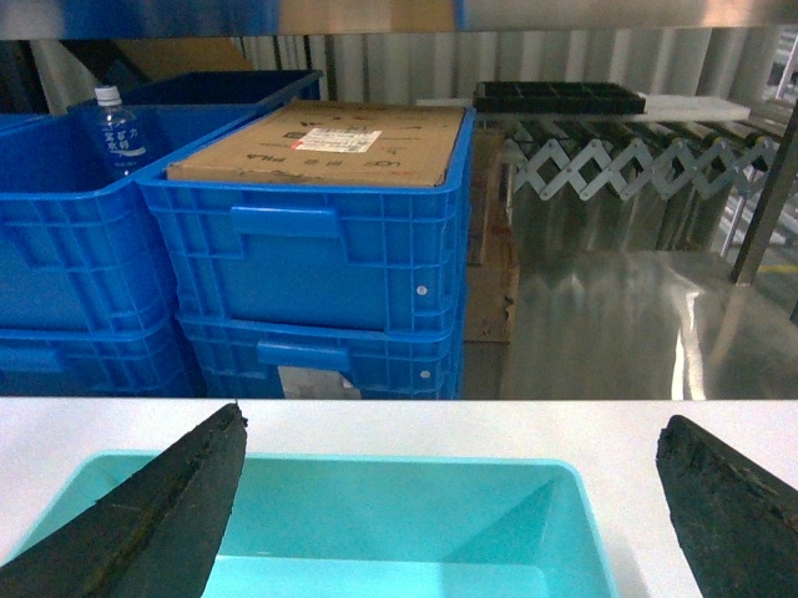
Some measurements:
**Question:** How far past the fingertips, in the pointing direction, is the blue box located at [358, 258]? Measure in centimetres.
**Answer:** Roughly 38 centimetres.

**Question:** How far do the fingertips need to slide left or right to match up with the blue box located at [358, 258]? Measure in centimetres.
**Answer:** Left: 6 centimetres.

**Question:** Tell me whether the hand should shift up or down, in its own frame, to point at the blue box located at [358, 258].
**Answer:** Down.

